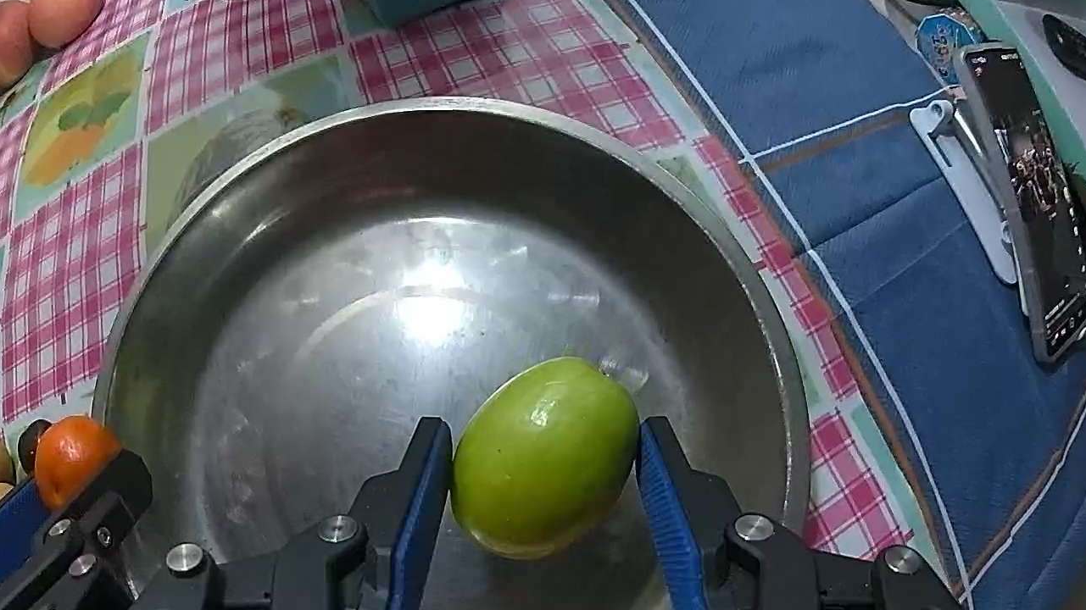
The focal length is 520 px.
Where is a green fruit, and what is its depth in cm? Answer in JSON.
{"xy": [543, 458], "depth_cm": 10.1}
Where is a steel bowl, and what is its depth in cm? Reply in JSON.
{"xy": [387, 260], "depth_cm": 18.7}
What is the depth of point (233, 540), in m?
0.15
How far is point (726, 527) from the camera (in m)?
0.07
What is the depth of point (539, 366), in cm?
11.9
